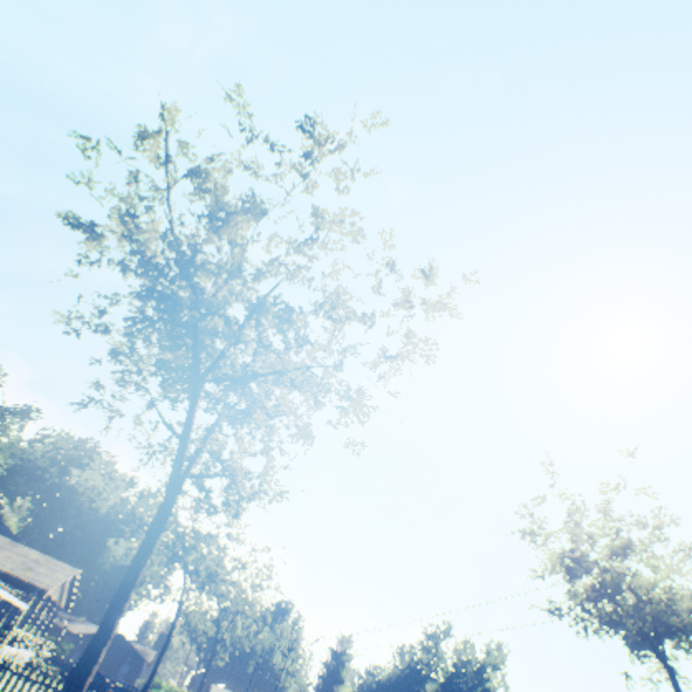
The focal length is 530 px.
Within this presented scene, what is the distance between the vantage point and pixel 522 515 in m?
28.3

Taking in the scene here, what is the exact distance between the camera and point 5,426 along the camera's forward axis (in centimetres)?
6513

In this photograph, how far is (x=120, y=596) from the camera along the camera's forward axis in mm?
18154

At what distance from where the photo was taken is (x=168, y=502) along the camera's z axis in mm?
20405

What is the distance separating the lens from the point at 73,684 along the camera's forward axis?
16.2 meters

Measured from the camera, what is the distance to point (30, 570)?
30924 mm

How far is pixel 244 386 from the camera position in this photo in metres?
20.4

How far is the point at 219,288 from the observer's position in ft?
67.4

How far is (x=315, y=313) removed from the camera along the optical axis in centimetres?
2296

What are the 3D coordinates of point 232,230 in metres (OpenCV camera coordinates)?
(-4.32, -4.13, 20.75)
